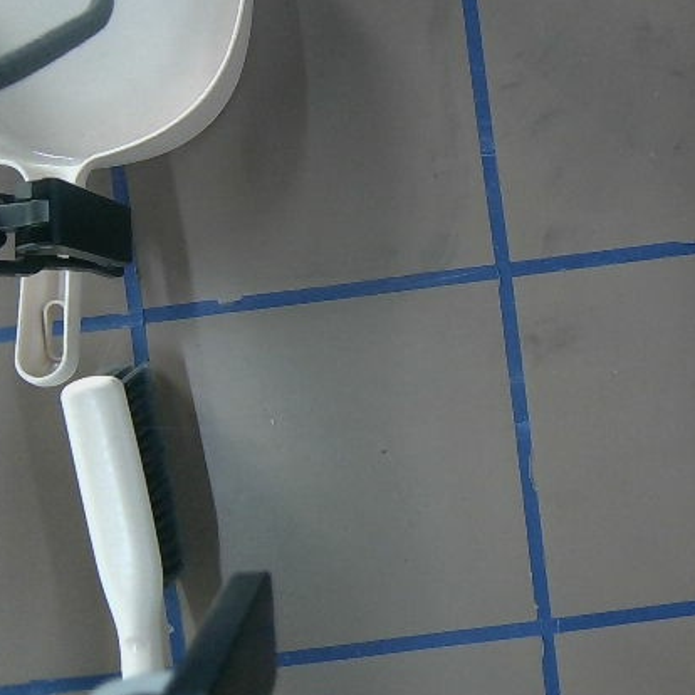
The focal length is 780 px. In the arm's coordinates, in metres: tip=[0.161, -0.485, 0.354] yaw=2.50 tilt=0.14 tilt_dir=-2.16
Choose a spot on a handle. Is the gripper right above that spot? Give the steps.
Handle: pixel (106, 459)
Going straight down, the gripper lands at: (473, 414)
Offset right in the image ≈ -0.219 m
Offset up in the image ≈ -0.018 m
Image right, in the arm's axes = (cos(yaw), sin(yaw)) = (cos(2.50), sin(2.50)) = (-0.801, 0.598)
Image up, in the arm's axes = (-sin(yaw), cos(yaw)) = (-0.598, -0.801)
Move = offset right × image right + offset up × image up = -0.219 × (-0.801, 0.598) + (-0.018) × (-0.598, -0.801) = (0.186, -0.117) m
Target = tip + move = (0.161, -0.485) + (0.186, -0.117) = (0.347, -0.602) m
Distance to move = √(0.186² + (-0.117)²) = 0.220 m
Lined up (within 0.02 m)? 0.220 ≥ 0.02, so no
